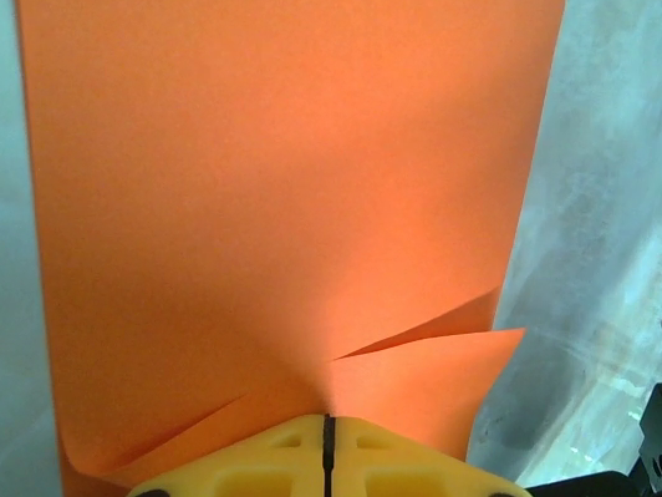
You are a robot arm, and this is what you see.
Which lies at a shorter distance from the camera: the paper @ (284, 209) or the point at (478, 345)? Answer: The nearer one is the paper @ (284, 209).
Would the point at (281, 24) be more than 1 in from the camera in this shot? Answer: yep
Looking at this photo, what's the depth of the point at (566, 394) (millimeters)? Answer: That's 191 mm.
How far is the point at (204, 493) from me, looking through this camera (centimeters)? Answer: The camera is 6.2 cm from the point at (204, 493).
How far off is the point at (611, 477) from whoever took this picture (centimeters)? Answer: That's 13.2 cm.
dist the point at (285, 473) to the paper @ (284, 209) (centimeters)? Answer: About 3.9 cm, straight-line.
